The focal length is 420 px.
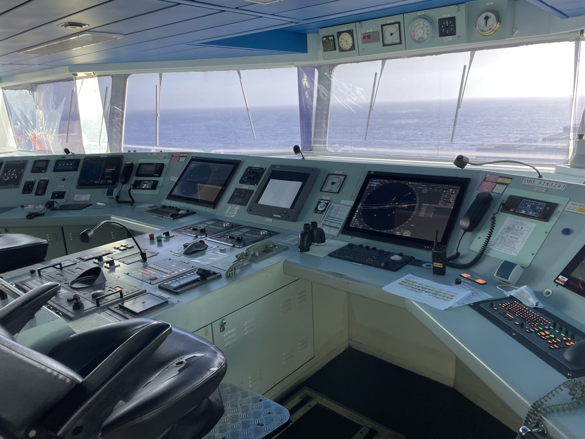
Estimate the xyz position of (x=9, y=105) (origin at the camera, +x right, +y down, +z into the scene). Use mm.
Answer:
(-5216, -2105, 7699)

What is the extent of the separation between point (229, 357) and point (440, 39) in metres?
2.75

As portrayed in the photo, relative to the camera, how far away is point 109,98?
236 inches

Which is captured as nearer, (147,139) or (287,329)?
(287,329)

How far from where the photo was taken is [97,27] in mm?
2525

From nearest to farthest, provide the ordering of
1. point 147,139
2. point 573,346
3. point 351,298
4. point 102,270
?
point 573,346 < point 102,270 < point 351,298 < point 147,139

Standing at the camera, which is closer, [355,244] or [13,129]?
[355,244]

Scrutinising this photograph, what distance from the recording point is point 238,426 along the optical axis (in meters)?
1.61

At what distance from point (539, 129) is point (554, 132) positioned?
81cm

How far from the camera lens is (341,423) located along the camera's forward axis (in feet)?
6.89

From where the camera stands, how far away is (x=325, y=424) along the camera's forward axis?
2094 millimetres

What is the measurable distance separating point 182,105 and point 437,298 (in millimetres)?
15912

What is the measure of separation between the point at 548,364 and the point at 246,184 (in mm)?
2170

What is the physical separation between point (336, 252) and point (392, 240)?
0.96 ft

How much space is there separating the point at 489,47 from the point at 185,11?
2.44m

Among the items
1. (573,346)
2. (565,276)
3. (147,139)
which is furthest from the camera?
(147,139)

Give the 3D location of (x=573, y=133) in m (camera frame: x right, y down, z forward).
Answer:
(2.60, -0.79, 3.88)

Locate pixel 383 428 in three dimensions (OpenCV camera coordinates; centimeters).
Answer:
(45, 102, 205)

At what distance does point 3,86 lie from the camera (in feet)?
22.2

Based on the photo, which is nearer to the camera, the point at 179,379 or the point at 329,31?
the point at 179,379

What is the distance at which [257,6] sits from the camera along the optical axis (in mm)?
2234

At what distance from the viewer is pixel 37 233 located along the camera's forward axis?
11.3 ft

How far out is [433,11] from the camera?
10.2 ft
